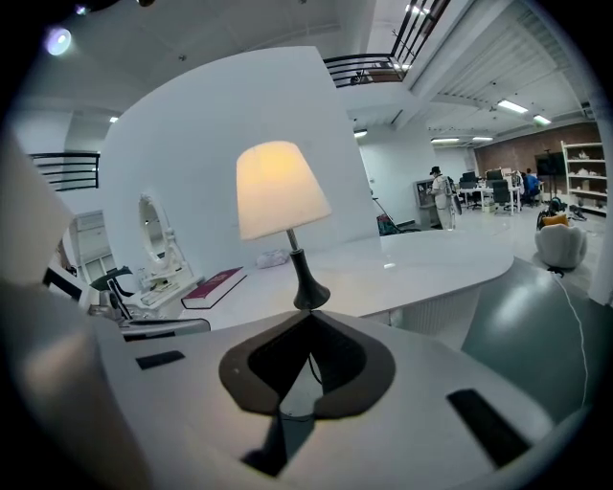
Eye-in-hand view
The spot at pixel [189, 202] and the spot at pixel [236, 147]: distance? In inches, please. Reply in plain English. Around 18.9 in, point to point.
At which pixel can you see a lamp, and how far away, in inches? [278, 187], 8.9 in
